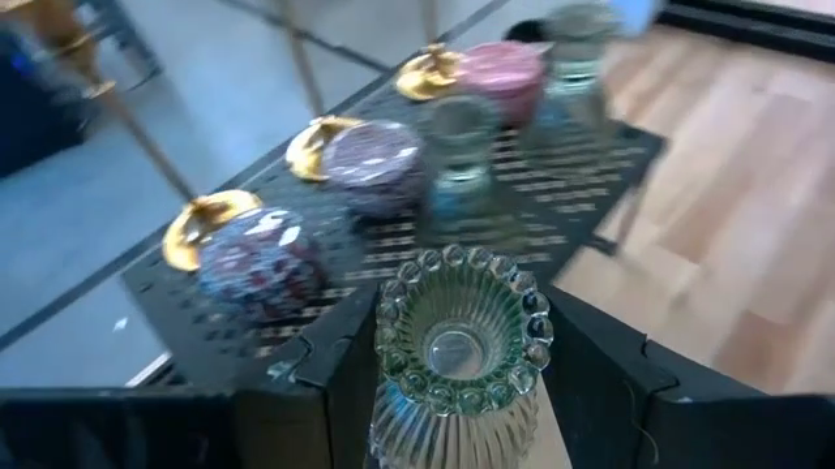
Operator: width of the purple patterned holder @ (262, 274)? No need to be exact.
Robot: ~7 centimetres
Operator: Which is more close to camera, the purple patterned holder @ (262, 274) or the gold candlestick @ (210, 210)?
Robot: the purple patterned holder
